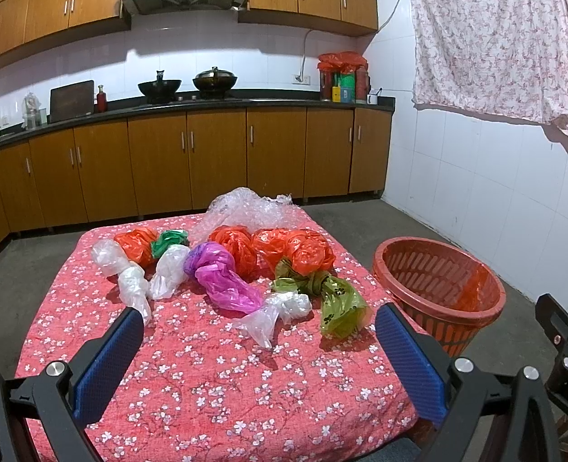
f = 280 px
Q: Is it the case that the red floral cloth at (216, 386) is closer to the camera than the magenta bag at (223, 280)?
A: yes
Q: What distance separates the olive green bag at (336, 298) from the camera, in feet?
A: 1.0 feet, roughly.
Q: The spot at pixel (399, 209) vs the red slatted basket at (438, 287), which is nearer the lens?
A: The red slatted basket at (438, 287) is nearer the lens.
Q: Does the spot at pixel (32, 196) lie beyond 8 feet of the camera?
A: no
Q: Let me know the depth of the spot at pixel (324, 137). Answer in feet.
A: It's 6.2 feet away.
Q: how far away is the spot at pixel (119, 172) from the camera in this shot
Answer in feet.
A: I'd estimate 5.0 feet.
